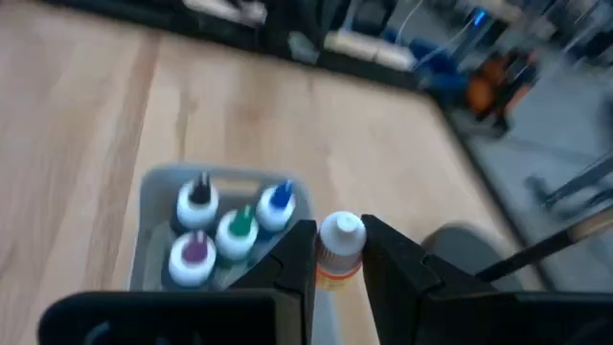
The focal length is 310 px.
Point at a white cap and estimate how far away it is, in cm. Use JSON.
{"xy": [341, 239], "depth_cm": 9.1}
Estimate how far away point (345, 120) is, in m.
0.51
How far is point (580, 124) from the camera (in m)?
3.58
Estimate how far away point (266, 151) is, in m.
0.40
